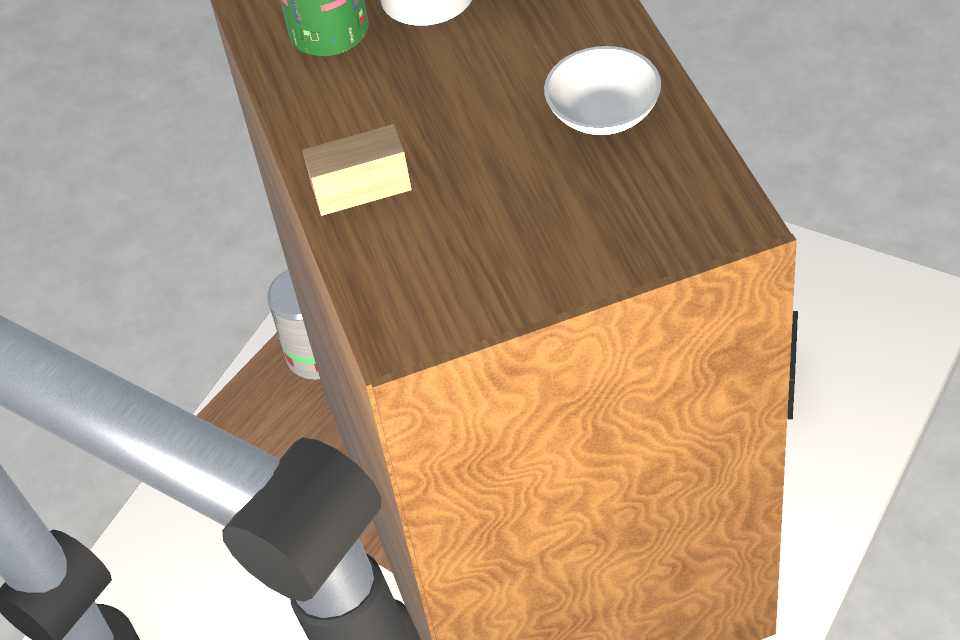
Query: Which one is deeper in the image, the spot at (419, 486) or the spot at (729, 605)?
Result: the spot at (729, 605)
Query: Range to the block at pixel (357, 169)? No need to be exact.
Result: roughly 125 cm
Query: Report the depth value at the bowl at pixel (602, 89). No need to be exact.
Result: roughly 132 cm
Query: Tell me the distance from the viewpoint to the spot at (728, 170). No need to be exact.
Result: roughly 127 cm
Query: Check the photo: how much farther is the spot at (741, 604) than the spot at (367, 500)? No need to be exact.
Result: roughly 43 cm
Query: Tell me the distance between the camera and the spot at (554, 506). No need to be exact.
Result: roughly 136 cm
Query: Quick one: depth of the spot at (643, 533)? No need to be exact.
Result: roughly 143 cm
